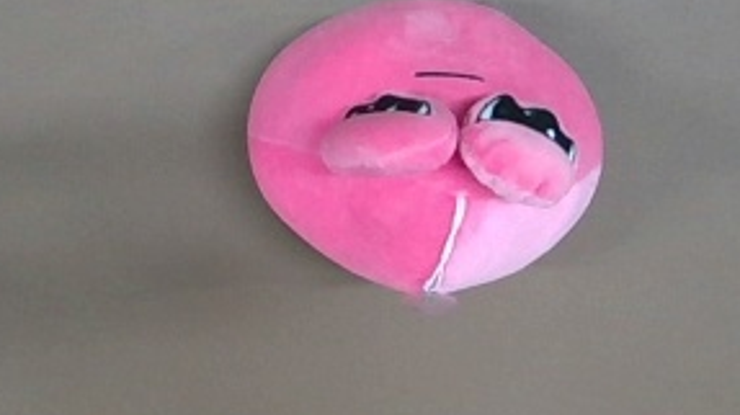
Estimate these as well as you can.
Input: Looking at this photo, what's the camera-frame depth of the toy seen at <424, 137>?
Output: about 433 mm
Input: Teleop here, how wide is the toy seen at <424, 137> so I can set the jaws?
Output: about 168 mm
